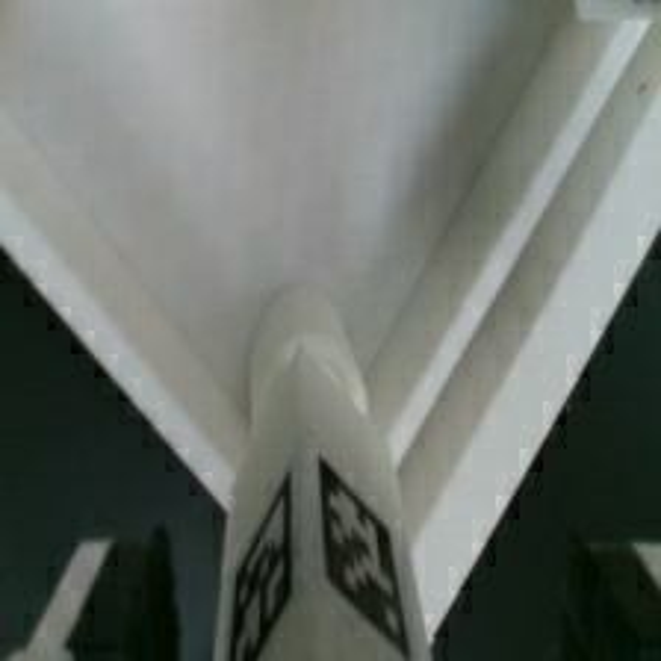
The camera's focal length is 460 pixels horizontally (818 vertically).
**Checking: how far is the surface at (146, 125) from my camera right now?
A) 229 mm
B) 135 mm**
B

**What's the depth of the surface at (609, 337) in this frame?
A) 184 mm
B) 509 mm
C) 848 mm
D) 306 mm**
A

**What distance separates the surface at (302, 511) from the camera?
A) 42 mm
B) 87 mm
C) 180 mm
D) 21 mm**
B

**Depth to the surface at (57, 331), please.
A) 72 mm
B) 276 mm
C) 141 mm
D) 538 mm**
C

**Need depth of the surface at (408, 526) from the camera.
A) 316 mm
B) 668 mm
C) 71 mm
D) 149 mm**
D

